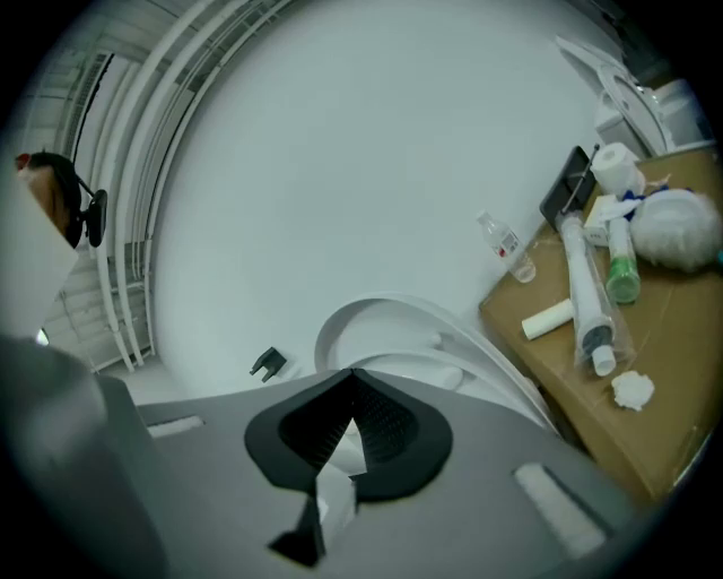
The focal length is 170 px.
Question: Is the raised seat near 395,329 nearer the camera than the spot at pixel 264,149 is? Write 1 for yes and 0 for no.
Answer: 1

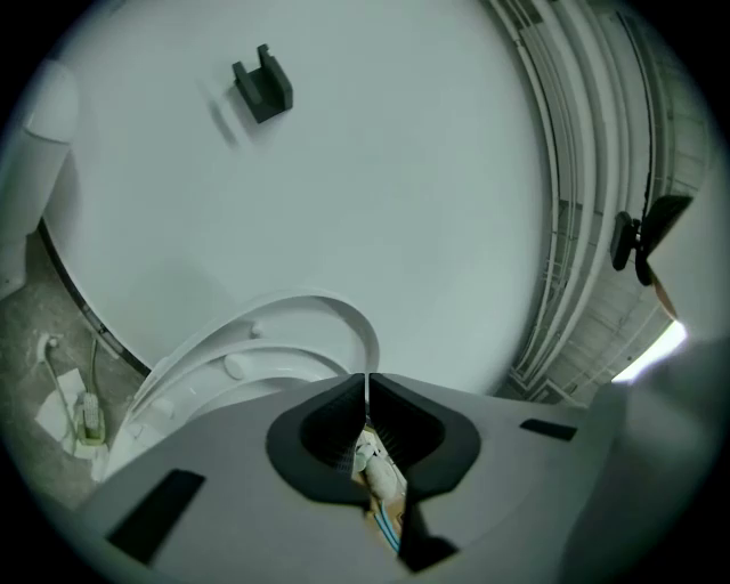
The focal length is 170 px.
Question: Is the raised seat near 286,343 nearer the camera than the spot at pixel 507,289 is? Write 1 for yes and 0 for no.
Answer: 1

